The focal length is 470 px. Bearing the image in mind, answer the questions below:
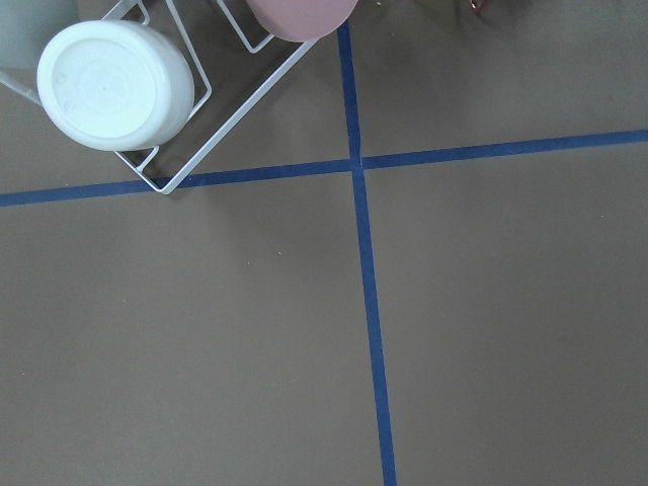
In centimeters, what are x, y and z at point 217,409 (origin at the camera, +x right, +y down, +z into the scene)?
(-8.3, 12.7, 36.6)

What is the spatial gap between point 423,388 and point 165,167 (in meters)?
0.265

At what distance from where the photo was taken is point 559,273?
0.366 m

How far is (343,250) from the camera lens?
368 mm

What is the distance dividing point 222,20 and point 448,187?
0.221m

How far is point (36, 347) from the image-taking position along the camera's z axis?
1.208ft

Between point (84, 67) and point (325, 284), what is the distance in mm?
221

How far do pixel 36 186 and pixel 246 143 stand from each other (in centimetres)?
16.9

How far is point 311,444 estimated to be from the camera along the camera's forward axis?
36.5cm

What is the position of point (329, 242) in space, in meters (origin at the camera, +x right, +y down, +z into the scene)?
(0.004, -0.003, 0.369)

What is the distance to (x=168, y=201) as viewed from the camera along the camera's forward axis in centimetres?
37.0

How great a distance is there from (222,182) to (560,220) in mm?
266

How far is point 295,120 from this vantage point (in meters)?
0.371

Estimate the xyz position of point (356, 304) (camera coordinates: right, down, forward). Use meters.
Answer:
(0.025, 0.046, 0.367)

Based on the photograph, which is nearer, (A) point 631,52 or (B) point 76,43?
(B) point 76,43

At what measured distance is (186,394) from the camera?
36.7 centimetres

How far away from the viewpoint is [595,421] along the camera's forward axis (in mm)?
363

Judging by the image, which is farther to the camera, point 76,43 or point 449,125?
point 449,125

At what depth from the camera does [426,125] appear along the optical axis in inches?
14.57

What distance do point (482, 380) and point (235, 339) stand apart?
194mm
